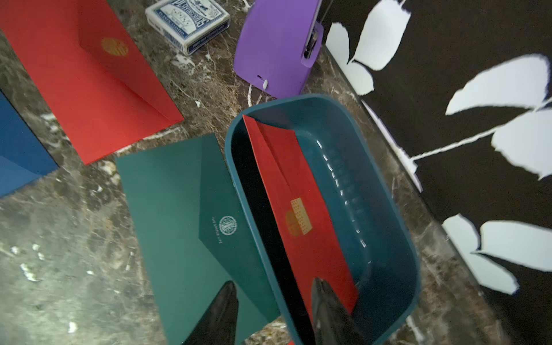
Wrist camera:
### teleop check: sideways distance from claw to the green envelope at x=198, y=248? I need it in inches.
left 3.3 inches

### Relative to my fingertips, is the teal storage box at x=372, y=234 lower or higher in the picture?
higher

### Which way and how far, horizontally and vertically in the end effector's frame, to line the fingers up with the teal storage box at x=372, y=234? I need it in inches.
right 5.0 inches / down 3.4 inches

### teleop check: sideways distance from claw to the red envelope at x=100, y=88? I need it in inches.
left 8.0 inches

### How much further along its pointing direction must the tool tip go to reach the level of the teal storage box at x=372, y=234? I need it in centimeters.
13.3 centimeters

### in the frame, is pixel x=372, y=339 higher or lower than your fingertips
lower

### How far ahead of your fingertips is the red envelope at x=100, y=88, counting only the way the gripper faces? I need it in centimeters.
18.1 centimeters

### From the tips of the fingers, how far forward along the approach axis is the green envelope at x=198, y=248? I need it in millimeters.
94 millimeters

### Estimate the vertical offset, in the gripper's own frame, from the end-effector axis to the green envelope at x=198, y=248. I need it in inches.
down 2.8 inches

